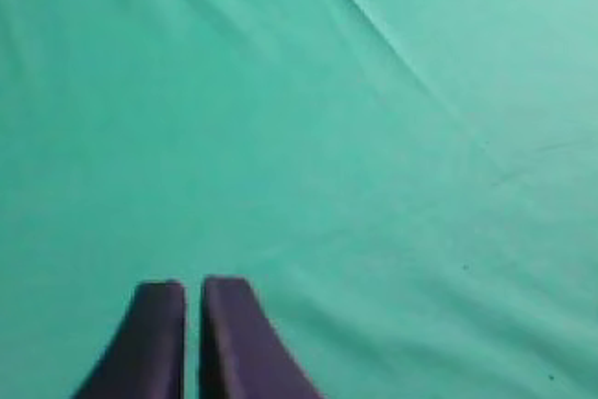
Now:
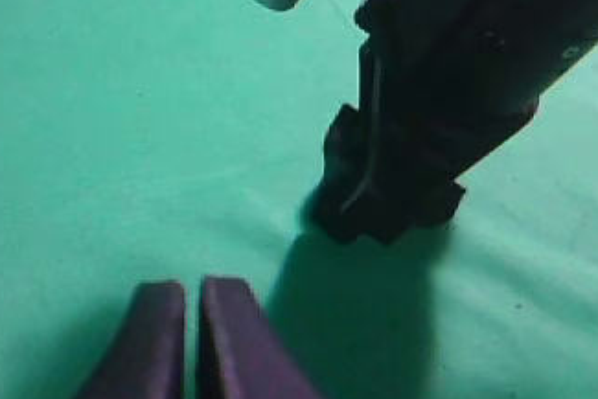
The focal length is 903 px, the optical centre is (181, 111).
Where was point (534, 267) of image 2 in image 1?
[565, 338]
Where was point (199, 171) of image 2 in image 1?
[247, 251]
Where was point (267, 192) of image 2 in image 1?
[311, 269]
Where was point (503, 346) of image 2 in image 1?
out of view
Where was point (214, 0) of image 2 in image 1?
[254, 82]
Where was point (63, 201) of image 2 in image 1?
[123, 283]
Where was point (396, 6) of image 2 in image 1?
moved
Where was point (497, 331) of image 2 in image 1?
out of view
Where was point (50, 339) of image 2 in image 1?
out of view
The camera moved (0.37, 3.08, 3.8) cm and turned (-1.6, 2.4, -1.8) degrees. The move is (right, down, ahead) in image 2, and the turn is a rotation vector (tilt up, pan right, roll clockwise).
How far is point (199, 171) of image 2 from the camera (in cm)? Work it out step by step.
Match in image 1: (247, 251)
Lens distortion: small
With the camera's turn undone = (247, 251) rotated by (1.6, -2.4, 1.8) degrees = (205, 226)
Disparity in y = 226 - 171 = 55 px
Pixels from centre = 226 - 111 = 115 px
Depth = (focal length × move down - pixels from centre × move ahead) / disparity = (903 × 3.08 - 115 × 3.8) / 55 = (2781.24 - 437) / 55 = 2344.24 / 55 = 42.6 cm
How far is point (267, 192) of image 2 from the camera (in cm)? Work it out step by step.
Match in image 1: (311, 269)
Lens distortion: small
With the camera's turn undone = (311, 269) rotated by (1.6, -2.4, 1.8) degrees = (268, 246)
Disparity in y = 246 - 192 = 54 px
Pixels from centre = 246 - 111 = 135 px
Depth = (focal length × move down - pixels from centre × move ahead) / disparity = (903 × 3.08 - 135 × 3.8) / 54 = (2781.24 - 513) / 54 = 2268.24 / 54 = 42.0 cm
